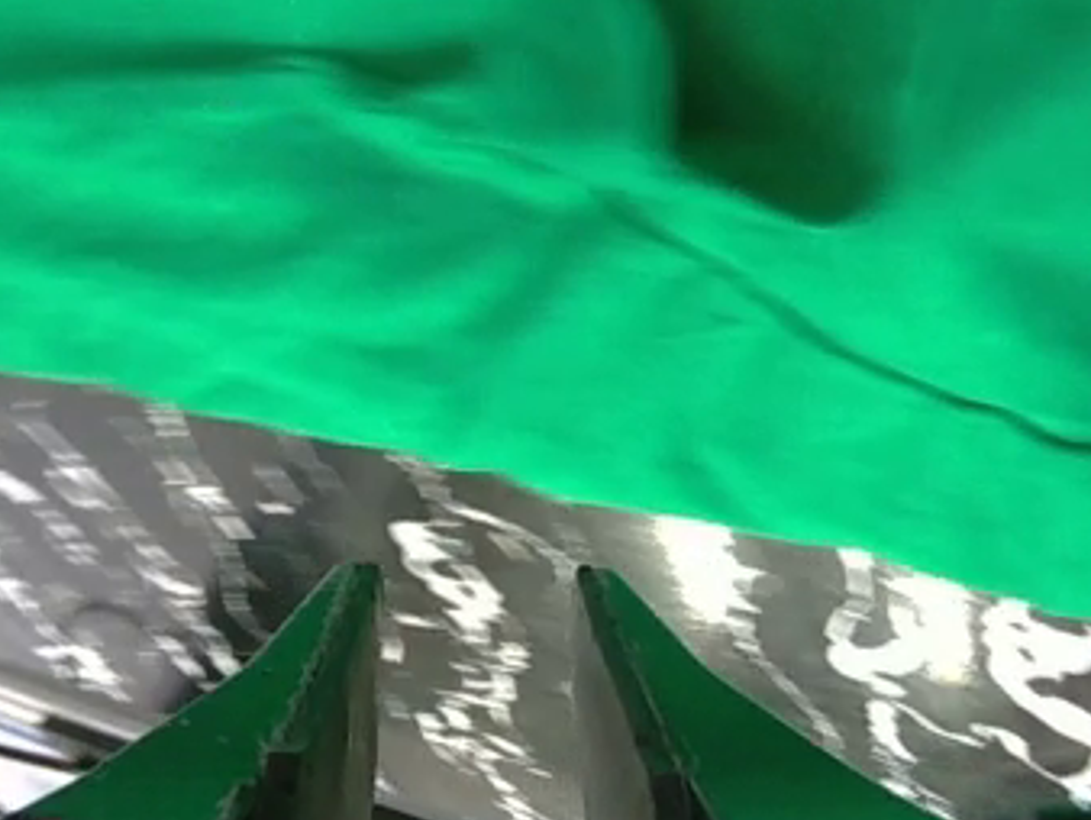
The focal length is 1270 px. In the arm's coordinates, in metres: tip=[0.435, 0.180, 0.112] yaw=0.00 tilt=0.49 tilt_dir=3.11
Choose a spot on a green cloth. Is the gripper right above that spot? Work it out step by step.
Green cloth: pixel (886, 95)
Where the gripper would land: (725, 189)
Offset right in the image ≈ 0.019 m
Offset up in the image ≈ 0.022 m
Image right, in the arm's axes = (cos(yaw), sin(yaw)) = (cos(0.00), sin(0.00)) = (1.000, 0.000)
Image up, in the arm's axes = (-sin(yaw), cos(yaw)) = (0.000, 1.000)
Move = offset right × image right + offset up × image up = 0.019 × (1.000, 0.000) + 0.022 × (0.000, 1.000) = (0.019, 0.022) m
New position = tip + move = (0.435, 0.180) + (0.019, 0.022) = (0.454, 0.202) m
Length of the move = √(0.019² + 0.022²) = 0.029 m
Lined up (within 0.02 m)? 0.029 ≥ 0.02, so no
